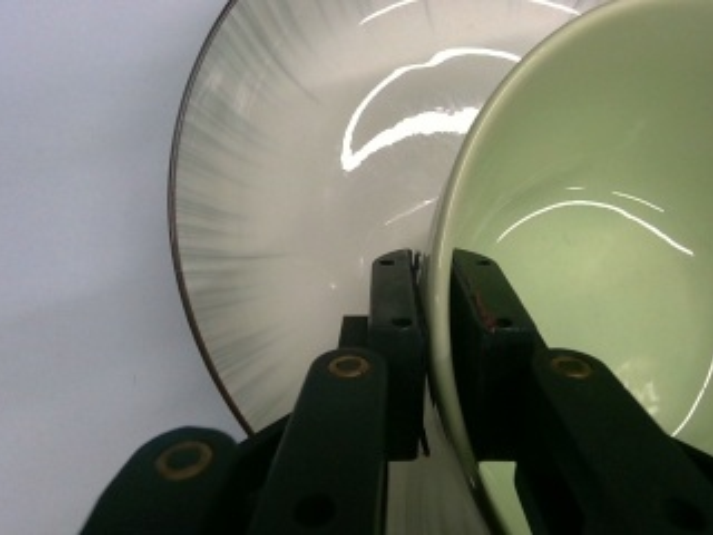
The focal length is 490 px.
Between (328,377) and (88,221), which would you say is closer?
(328,377)

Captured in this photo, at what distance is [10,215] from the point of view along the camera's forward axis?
0.127 meters

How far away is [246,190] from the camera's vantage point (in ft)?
0.411

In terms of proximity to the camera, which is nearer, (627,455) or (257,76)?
(627,455)

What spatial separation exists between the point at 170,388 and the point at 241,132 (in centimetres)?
6.9

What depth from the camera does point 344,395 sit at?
0.065m

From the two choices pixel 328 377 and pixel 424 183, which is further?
pixel 424 183

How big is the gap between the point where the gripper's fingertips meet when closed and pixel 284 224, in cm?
4.4

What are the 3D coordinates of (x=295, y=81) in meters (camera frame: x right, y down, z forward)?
(-0.017, -0.051, 0.134)

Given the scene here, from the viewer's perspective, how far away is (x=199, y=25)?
14.3 centimetres

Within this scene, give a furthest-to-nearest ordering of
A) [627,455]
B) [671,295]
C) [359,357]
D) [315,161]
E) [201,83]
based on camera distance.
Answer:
[671,295], [315,161], [201,83], [359,357], [627,455]

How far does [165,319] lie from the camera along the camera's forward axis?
0.429 feet

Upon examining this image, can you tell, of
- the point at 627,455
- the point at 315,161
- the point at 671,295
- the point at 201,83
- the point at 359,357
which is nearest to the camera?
the point at 627,455

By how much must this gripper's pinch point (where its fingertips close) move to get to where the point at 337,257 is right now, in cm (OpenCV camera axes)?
(-2.1, -1.0, 2.2)

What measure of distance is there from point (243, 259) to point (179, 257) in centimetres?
1.7

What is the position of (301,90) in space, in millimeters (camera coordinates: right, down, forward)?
(-15, -49, 135)

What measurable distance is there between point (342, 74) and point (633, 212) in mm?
103

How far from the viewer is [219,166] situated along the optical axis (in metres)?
0.120

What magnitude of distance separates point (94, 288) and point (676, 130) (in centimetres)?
16.0

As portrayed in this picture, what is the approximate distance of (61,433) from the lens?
0.123 meters

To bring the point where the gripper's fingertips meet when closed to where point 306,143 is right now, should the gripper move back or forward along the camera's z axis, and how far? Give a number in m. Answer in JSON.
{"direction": "forward", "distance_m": 0.023}

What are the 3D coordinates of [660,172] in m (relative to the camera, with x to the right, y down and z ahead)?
(0.092, -0.029, 0.141)

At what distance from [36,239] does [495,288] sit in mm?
115

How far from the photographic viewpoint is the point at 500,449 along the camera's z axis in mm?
77

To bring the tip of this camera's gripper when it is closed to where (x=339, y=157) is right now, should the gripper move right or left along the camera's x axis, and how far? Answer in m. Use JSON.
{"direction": "left", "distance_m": 0.021}

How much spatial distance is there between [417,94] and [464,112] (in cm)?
1.6

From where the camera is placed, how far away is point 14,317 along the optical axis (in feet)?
0.409
